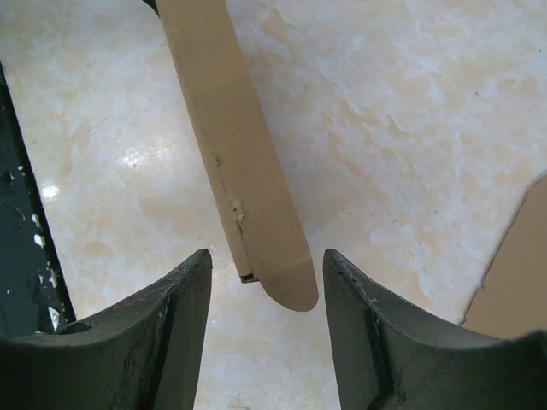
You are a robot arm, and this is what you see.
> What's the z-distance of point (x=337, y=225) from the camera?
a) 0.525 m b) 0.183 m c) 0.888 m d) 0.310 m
d
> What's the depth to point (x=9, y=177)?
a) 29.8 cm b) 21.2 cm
a
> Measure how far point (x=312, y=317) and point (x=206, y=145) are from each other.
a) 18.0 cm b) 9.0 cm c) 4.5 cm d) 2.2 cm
a
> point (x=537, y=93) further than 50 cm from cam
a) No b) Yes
a
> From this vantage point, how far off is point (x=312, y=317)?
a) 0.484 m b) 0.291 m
b
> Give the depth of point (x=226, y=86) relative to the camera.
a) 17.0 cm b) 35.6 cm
a
